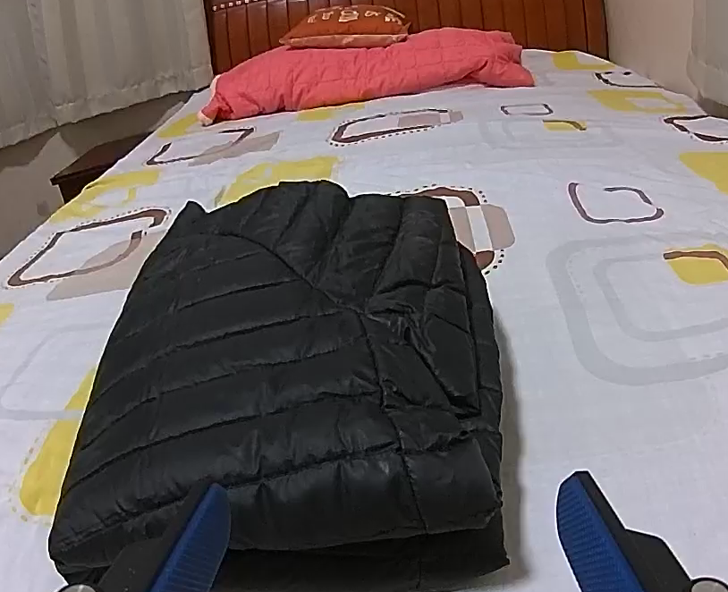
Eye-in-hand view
quick q: the point at <206, 78> farther from cam than the point at <468, 573>?
A: Yes
B: No
A
Not the pixel distance, the real one: how far is the point at <429, 412> from the point at <526, 29>?
A: 148.5 inches
B: 71.5 inches
B
Is the point at <562, 1> nearer the camera than the point at <581, 318>, or is it the reverse?
A: the point at <562, 1>
B: the point at <581, 318>
B
Next, the distance between the point at <206, 78> and the point at <569, 293>.
A: 66.4 inches
B: 438.5 inches
C: 124.6 inches
D: 233.8 inches
A
I need the actual distance from the point at <562, 1> to the point at <468, 573>, not the on-screen one.
A: 49.9 inches
B: 75.7 inches
C: 21.6 inches
D: 32.8 inches
B
ok so the point at <526, 29> and the point at <429, 412>, which one is further away from the camera in this shot
A: the point at <526, 29>
B: the point at <429, 412>
A
